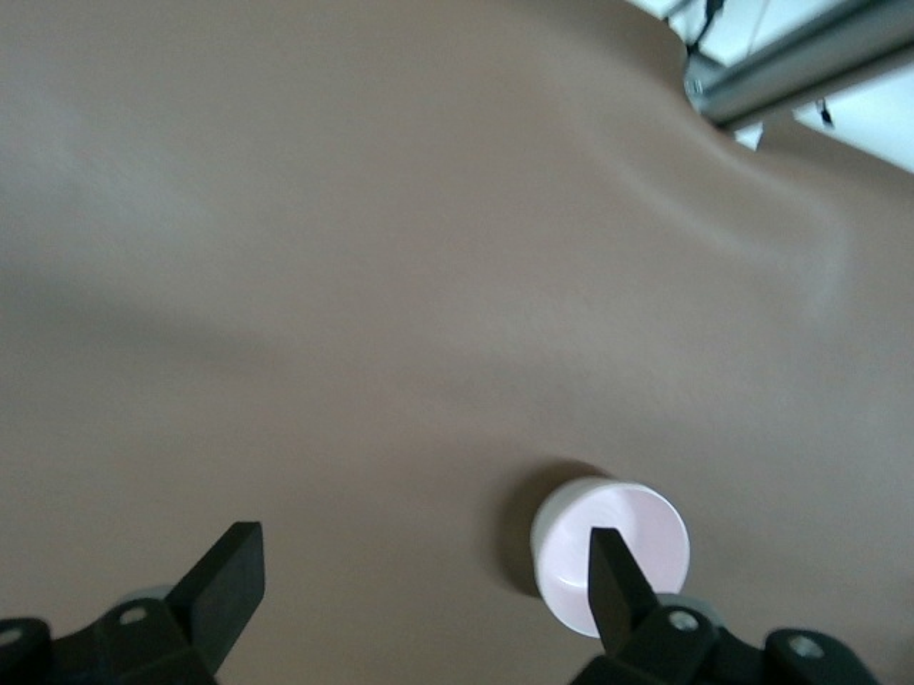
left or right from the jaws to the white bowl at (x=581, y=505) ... right
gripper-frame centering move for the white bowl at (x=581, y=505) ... 10.2 centimetres right; 8.0 centimetres down
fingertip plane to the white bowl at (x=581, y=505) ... 25.2 centimetres
